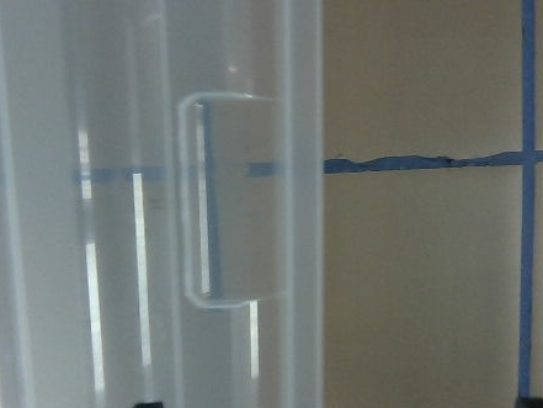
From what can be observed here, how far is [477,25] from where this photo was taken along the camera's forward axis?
1.319ft

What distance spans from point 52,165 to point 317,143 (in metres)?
0.187

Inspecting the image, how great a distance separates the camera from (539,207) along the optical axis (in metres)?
0.423

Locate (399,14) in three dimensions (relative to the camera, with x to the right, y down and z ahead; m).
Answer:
(0.091, -0.134, 0.399)

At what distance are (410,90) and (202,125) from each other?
152 mm

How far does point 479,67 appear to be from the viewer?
406mm

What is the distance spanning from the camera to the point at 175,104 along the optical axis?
0.404 metres

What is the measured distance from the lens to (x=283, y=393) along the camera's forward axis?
0.438m

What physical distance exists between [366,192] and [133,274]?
0.180m

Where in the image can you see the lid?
(83, 221)

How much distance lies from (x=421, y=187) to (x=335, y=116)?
0.274ft

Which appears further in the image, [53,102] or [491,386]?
[491,386]

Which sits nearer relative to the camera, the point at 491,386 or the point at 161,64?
the point at 161,64

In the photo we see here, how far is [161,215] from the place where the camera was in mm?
414

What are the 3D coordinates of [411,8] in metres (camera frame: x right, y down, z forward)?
(0.099, -0.139, 0.399)

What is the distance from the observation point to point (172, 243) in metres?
0.418

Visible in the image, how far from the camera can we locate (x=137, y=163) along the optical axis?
409 millimetres
